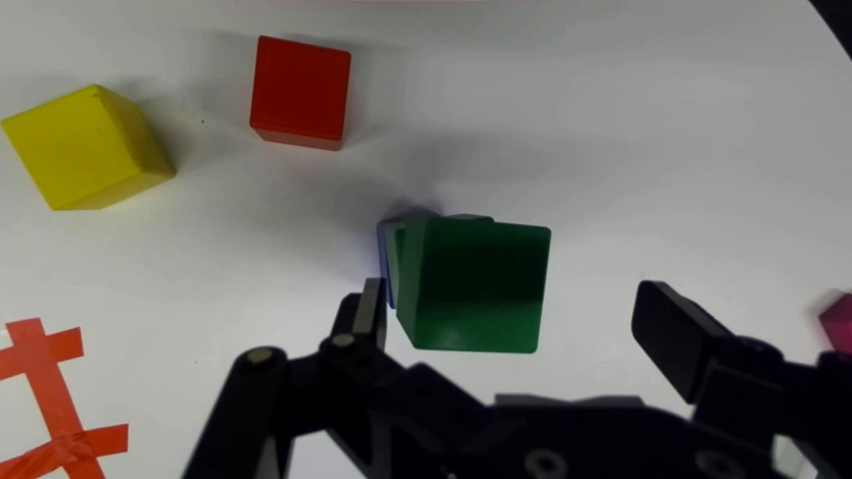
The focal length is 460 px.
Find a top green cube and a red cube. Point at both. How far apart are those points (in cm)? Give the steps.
Top green cube: at (481, 276), depth ≈ 17.0 cm
Red cube: at (301, 90), depth ≈ 25.0 cm
Difference across the image ≈ 13.0 cm
Depth difference = 25.0 - 17.0 = 8.0 cm
Total distance = √(difference across the image² + depth difference²) = √(13.0² + 8.0²) = 15.3 cm
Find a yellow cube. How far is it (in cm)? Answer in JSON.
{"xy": [80, 147], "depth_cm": 23.2}
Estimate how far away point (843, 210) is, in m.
0.38
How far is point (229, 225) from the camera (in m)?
0.29
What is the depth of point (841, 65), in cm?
37.2
